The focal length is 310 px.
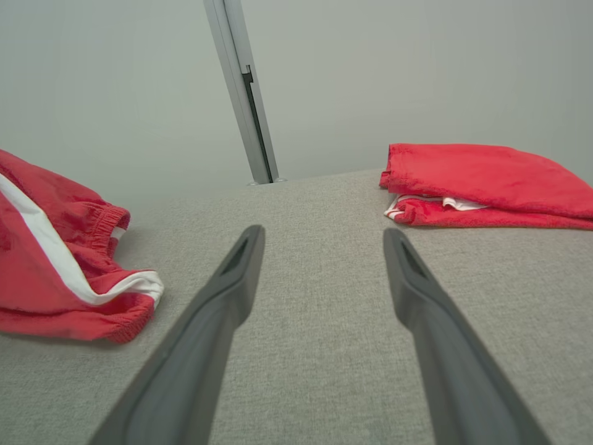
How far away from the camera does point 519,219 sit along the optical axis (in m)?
0.264

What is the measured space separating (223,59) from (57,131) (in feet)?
1.398

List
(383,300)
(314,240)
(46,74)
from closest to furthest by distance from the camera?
(383,300) < (314,240) < (46,74)

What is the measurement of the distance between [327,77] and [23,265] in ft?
1.877

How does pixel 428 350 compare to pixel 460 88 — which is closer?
pixel 428 350

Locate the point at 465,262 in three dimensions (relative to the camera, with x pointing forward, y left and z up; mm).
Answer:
(238, -140, -33)

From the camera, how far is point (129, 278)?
0.789ft

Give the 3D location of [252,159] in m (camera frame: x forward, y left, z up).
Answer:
(0.737, 0.105, 0.153)

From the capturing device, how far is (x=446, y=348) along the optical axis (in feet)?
0.211

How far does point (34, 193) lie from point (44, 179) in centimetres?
2.2

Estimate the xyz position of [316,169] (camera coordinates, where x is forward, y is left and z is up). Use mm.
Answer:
(735, -49, 130)

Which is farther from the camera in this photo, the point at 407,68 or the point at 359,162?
the point at 359,162

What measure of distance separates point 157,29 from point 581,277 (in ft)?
2.468

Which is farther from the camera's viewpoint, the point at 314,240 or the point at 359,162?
the point at 359,162

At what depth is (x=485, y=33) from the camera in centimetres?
54.5

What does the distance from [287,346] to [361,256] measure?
0.101 meters

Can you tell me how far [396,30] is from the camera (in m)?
0.562

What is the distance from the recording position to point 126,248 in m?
0.346

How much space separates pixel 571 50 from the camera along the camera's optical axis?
0.540 m

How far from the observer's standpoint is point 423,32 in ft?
1.829

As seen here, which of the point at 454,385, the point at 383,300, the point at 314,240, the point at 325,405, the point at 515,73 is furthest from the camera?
the point at 515,73

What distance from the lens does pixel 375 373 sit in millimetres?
179

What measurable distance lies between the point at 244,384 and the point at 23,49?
0.819m
